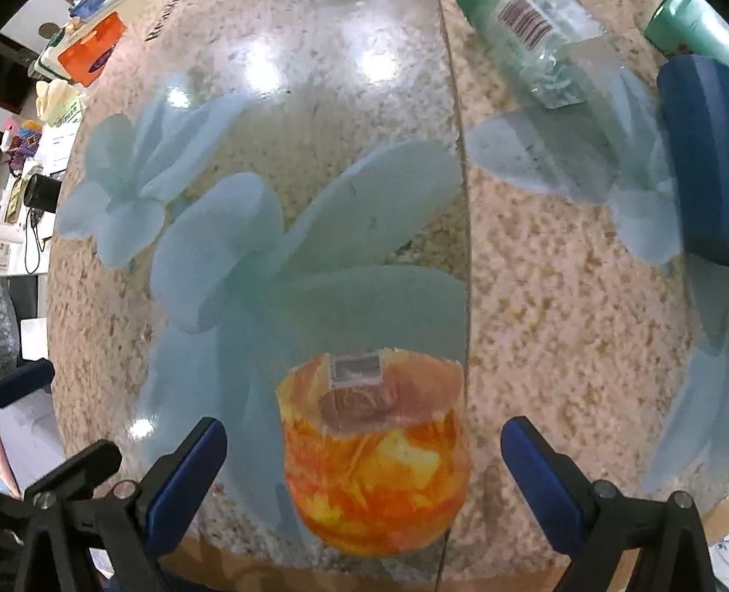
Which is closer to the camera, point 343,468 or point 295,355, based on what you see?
point 343,468

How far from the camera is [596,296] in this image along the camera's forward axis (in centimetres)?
12.9

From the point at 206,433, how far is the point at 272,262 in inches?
3.37

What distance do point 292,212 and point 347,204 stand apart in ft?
0.09

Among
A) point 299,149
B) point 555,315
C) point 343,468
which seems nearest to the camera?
point 343,468

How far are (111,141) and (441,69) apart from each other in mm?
239

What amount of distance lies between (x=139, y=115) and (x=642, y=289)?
0.34 meters

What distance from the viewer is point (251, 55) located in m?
0.16

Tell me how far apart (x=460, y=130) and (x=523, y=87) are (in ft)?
0.17

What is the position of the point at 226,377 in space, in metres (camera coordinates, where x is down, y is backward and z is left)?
(0.040, -0.152, 0.070)

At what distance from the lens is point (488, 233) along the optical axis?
138 millimetres

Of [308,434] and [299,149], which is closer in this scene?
[308,434]

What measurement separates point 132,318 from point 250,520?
13.9 cm

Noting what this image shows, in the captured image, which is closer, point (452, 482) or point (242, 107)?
point (452, 482)

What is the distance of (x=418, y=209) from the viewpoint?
0.468 feet

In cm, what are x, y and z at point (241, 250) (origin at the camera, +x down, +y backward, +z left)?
(-2.3, -15.4, 6.0)

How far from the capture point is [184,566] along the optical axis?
0.15m

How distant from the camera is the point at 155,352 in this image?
0.16 m

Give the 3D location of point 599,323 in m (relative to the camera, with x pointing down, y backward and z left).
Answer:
(0.011, -0.128, -0.113)

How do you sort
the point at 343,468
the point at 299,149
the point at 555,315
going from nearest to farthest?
the point at 343,468
the point at 555,315
the point at 299,149

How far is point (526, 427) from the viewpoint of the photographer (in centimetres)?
9.3

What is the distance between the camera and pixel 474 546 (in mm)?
129

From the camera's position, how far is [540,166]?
0.14m
